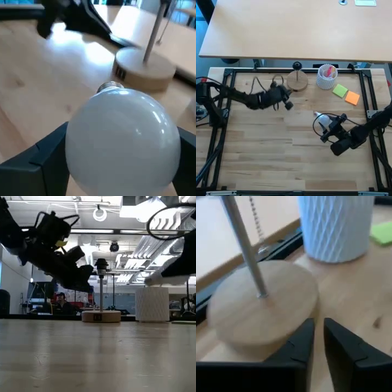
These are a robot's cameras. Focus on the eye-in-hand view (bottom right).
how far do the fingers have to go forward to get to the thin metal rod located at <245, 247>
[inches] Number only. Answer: 3.2
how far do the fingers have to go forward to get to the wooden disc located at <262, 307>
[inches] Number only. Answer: 3.7
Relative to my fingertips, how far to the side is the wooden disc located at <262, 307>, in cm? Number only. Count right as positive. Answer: -6.0
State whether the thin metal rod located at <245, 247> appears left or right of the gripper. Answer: left
